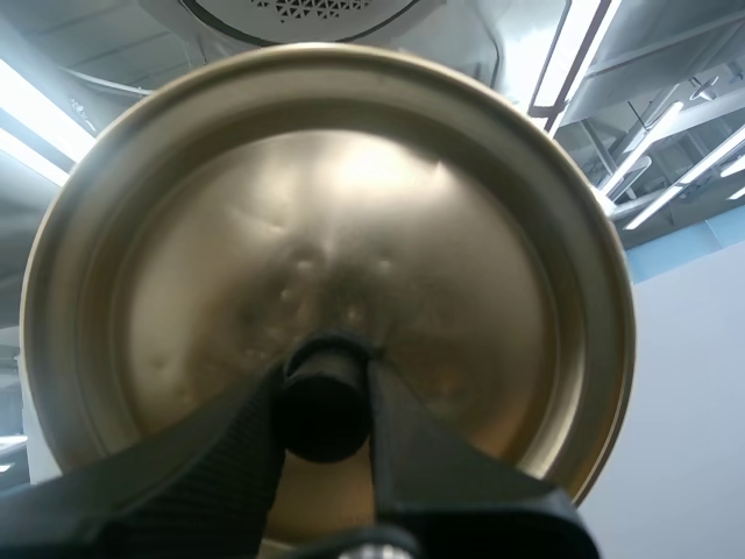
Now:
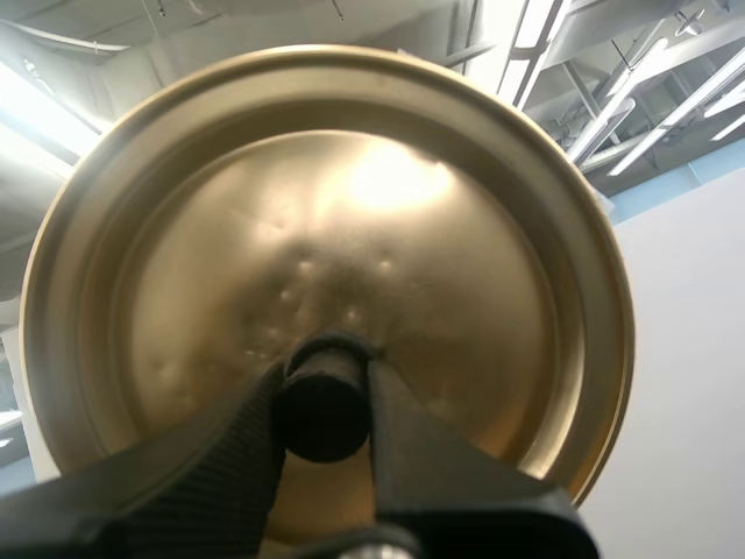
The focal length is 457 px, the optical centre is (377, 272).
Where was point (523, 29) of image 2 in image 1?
[542, 90]
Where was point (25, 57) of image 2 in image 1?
[72, 97]
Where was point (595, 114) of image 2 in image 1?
[611, 170]
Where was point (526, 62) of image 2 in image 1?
[545, 119]
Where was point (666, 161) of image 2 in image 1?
[683, 217]
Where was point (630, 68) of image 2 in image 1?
[646, 128]
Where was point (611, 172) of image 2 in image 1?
[628, 226]
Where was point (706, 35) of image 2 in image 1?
[720, 100]
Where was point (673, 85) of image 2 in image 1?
[689, 145]
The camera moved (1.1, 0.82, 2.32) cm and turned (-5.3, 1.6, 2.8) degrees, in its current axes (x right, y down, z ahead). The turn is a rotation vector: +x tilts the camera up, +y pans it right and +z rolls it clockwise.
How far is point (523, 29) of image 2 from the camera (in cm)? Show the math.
Match in image 1: (542, 90)
Lens distortion: small
With the camera's turn undone = (542, 90) rotated by (5.3, -1.6, -2.8) degrees = (524, 33)
Shift in y = 33 - 29 = 4 px, too small to triangulate
Depth by eye ≈ 192.8 cm
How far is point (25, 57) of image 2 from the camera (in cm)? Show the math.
Match in image 1: (72, 97)
Lens distortion: small
With the camera's turn undone = (72, 97) rotated by (5.3, -1.6, -2.8) degrees = (31, 59)
Shift in x = 31 - 25 = 6 px, too small to triangulate
Depth by eye ≈ 167.7 cm
